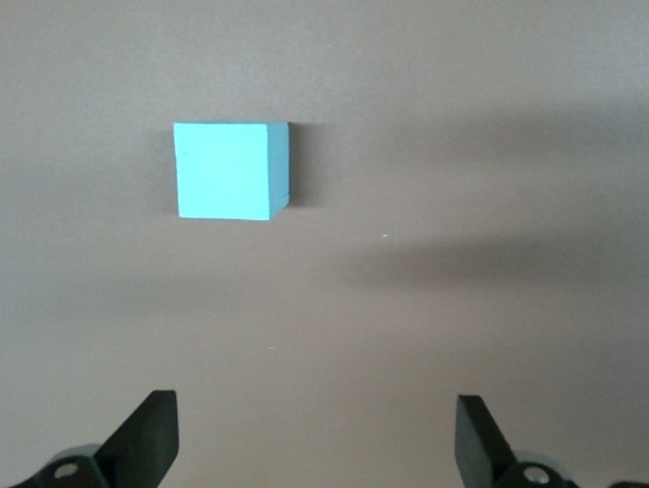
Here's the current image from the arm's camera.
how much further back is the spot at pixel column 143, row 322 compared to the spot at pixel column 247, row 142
114 mm

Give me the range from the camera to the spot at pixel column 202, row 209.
300 mm

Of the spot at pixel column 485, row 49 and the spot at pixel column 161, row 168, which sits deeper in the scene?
the spot at pixel column 161, row 168

